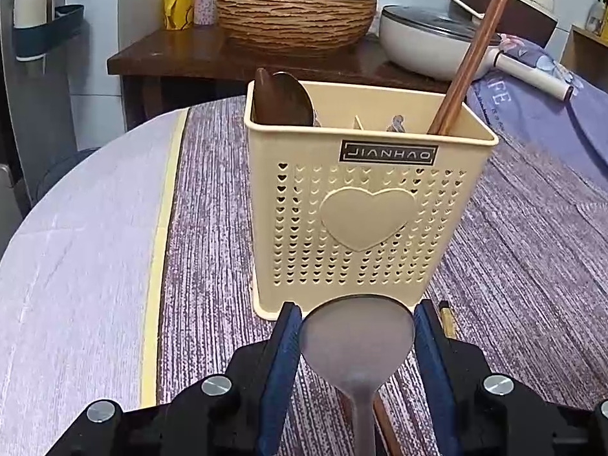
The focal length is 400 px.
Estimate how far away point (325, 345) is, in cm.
11.3
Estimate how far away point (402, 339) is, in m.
0.11
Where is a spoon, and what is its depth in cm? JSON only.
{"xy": [279, 96], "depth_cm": 22.4}
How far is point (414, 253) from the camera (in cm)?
26.7
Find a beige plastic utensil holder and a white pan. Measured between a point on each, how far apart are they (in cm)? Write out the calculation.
Beige plastic utensil holder: at (358, 207), depth ~ 22.7 cm
White pan: at (426, 43), depth ~ 75.8 cm
Offset across the image ~ 36.4 cm
Depth offset = 75.8 - 22.7 = 53.1 cm
Straight-line distance = sqrt(offset across the image**2 + depth offset**2) = sqrt(36.4**2 + 53.1**2) = 64.4 cm
